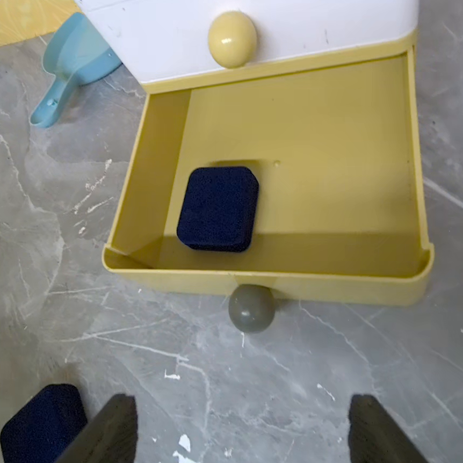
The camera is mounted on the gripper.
Judging by the image, how wide do you think the yellowish knob @ column 233, row 31 is?
=> The physical width of the yellowish knob @ column 233, row 31 comes out to 2.7 cm.
How far from the camera would you say the dark grey knob @ column 251, row 302 is?
=> The dark grey knob @ column 251, row 302 has a depth from the camera of 21.4 cm.
